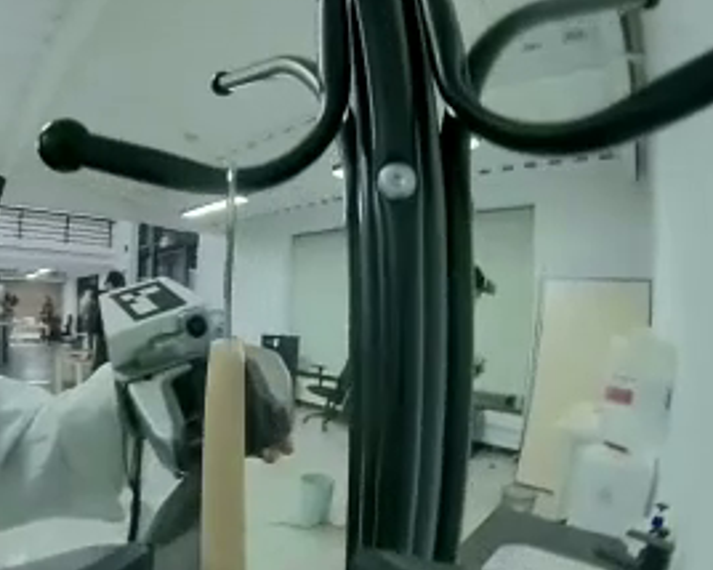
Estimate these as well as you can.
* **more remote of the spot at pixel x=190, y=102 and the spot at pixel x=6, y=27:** the spot at pixel x=190, y=102
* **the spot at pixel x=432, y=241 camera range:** 0.14 m
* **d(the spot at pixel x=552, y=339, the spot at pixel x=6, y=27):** 4.76 m
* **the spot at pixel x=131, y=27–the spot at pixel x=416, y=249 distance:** 2.69 m
